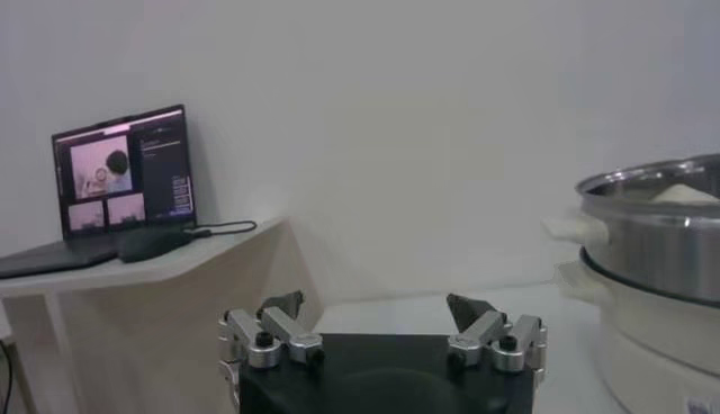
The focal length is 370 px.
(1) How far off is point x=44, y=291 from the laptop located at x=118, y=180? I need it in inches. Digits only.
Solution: 14.6
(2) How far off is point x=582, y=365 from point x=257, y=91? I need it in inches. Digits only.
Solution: 27.7
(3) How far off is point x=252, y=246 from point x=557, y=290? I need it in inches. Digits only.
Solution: 23.4
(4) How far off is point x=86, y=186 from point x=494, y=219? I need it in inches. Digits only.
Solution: 34.4
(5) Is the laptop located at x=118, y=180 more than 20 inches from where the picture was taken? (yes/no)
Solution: Yes
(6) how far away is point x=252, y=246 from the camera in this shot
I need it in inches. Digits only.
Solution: 31.2
